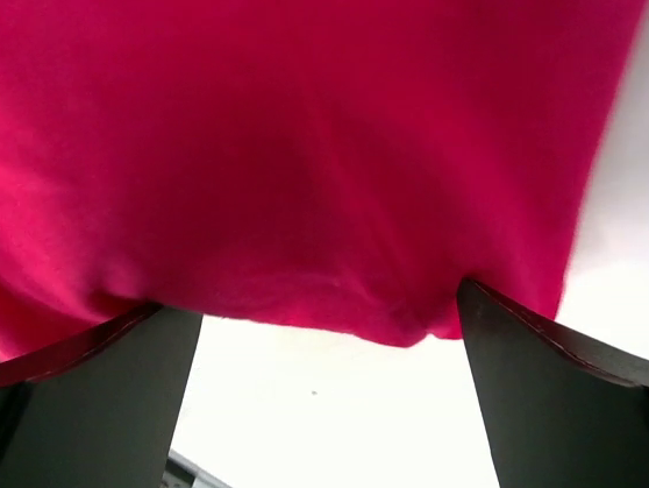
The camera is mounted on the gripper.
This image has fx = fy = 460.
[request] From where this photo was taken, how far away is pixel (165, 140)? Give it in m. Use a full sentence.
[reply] The distance from the camera to pixel (165, 140) comes out to 0.127 m.
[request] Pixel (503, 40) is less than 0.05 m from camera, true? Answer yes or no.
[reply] No
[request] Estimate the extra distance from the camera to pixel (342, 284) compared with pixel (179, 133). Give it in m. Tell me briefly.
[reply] Depth-wise, pixel (342, 284) exceeds pixel (179, 133) by 0.024 m.
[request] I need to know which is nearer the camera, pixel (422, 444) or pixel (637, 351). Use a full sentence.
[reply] Comparing pixel (422, 444) with pixel (637, 351), the nearer to the camera is pixel (637, 351).
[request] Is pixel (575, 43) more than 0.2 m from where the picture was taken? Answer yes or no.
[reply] No
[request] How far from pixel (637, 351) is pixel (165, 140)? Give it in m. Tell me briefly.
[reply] The distance separating pixel (165, 140) and pixel (637, 351) is roughly 0.205 m.
